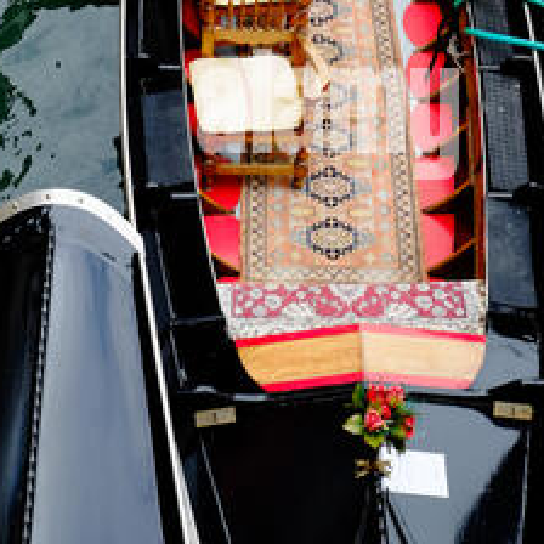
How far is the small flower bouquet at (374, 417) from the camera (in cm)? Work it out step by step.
Edge pixels: (342, 424), (415, 424)
Actual span ≈ 18.0 cm
Span in pixels = 415 - 342 = 73 px
Focal length ≈ 980 px
Distance = focal length · actual span / span in pixels = 980 · 18.0 / 73 = 241.6 cm
